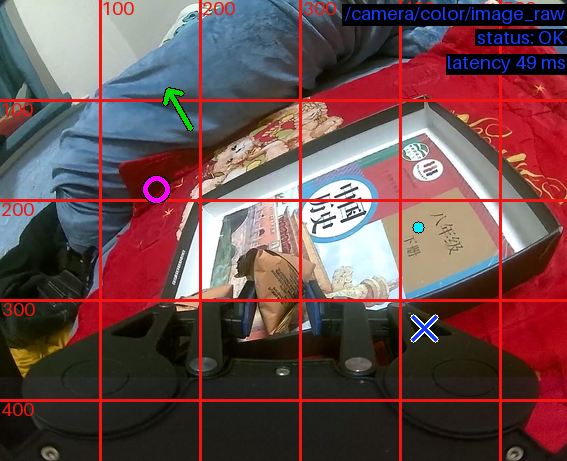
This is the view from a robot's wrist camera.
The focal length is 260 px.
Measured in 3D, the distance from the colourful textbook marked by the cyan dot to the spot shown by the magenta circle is 55.1 cm.
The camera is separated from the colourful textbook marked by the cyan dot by 18.5 cm.
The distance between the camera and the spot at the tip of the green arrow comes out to 45.3 cm.
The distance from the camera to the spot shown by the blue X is 7.3 cm.
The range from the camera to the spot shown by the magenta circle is 55.9 cm.
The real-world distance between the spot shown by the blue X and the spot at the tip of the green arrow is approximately 56.1 cm.
